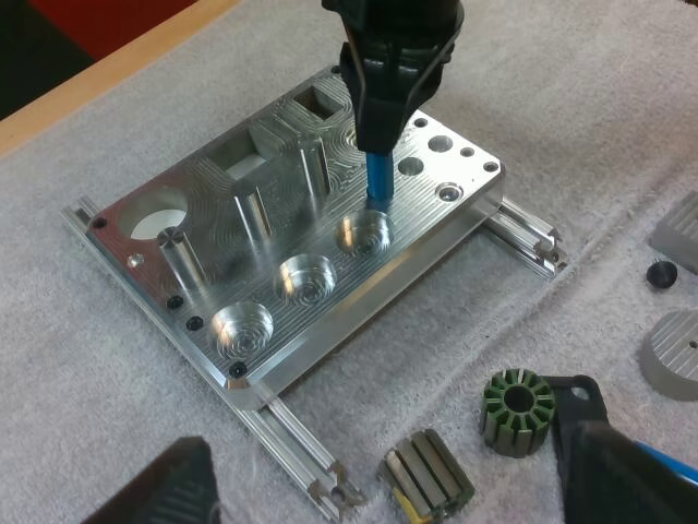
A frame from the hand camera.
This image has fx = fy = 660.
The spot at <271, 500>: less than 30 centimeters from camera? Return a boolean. False
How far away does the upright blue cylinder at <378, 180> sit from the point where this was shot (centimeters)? 42.5 centimeters.
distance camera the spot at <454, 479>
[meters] 0.350 meters.
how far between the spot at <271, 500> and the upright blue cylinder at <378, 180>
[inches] 8.0 inches.
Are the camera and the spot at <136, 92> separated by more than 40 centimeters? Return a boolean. True
